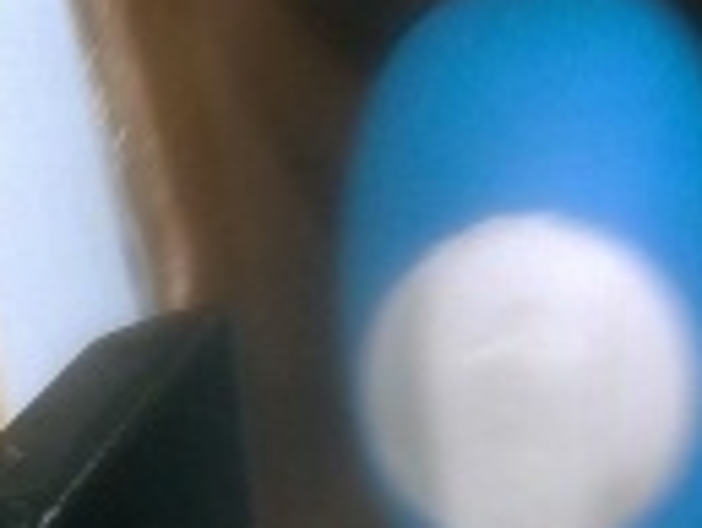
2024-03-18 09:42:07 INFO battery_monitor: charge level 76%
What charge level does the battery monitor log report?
The log reports a charge level of 76%.
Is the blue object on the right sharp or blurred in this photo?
The blue object is blurred.
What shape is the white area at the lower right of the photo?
Round, like a circle
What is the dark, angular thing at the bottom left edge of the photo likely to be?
Probably part of the gripper
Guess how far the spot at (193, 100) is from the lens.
173 millimeters
